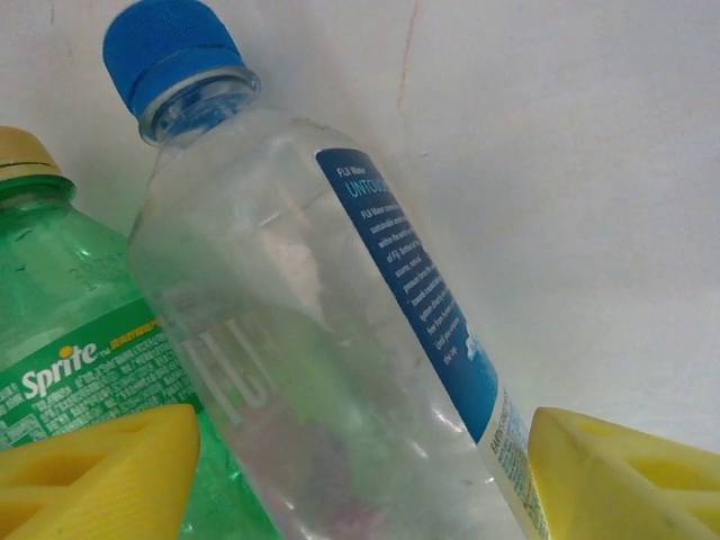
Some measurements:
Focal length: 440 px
[request] how much to nudge the hand left or right for the green bottle at (88, 359)
Use m. Answer in JSON. Count right as positive.
[reply] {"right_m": -0.062}
[request] In the wrist camera image, what side-to-side and up-down translation aligns the tool tip with the blue-labelled bottle at (343, 376) in m? Answer in JSON. Count right and down as positive.
[reply] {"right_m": -0.004, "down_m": -0.017}
[request] What planar move lines the claw up with the green label, no forward motion in m? Answer in JSON. Positive means right and down.
[reply] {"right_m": -0.056, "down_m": -0.008}
[request] Along the hand's up/down axis, how far is the green bottle at (88, 359) from the gripper's pointing line in m? Answer in JSON. Positive means down.
[reply] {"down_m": -0.011}
